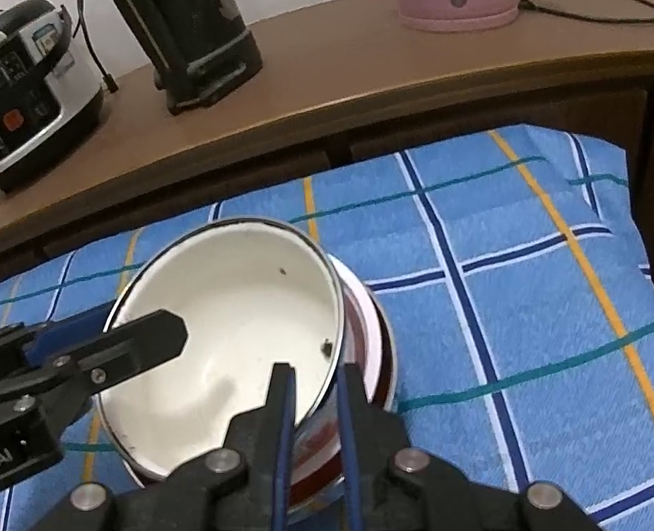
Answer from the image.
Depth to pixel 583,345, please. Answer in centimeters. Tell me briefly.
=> Approximately 19.6 centimeters.
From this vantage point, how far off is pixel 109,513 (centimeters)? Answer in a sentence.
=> Pixel 109,513 sits about 6.3 centimeters away.
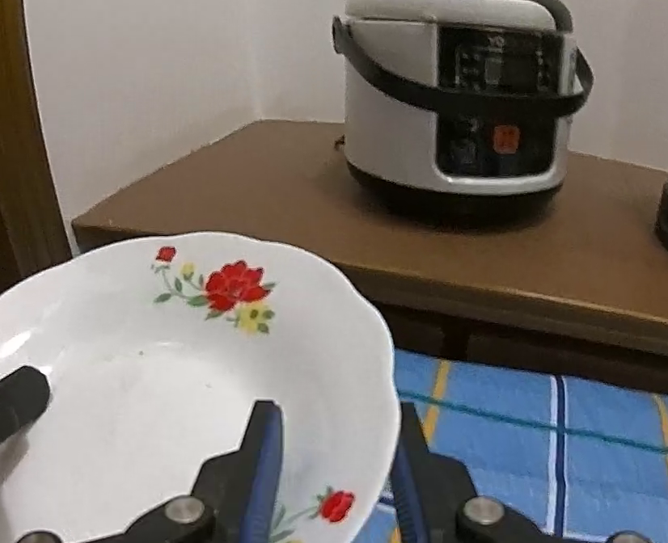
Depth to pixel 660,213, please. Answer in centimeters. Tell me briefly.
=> Approximately 39.9 centimeters.
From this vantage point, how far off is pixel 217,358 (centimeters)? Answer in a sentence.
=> Pixel 217,358 sits about 16.6 centimeters away.
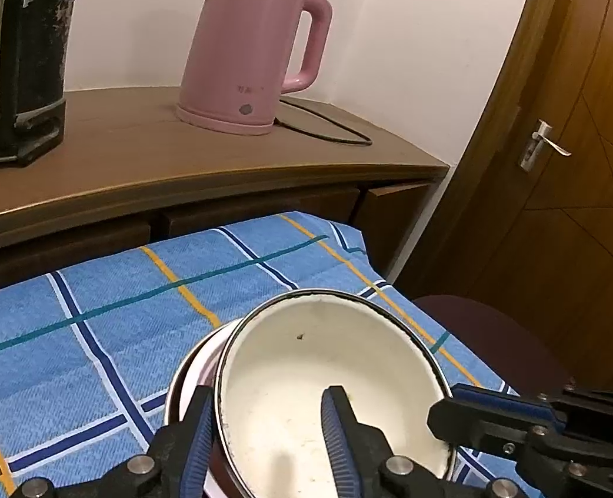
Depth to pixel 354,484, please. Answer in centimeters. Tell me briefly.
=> Approximately 7.2 centimeters.
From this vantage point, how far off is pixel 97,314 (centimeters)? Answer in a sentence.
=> Pixel 97,314 sits about 20.4 centimeters away.
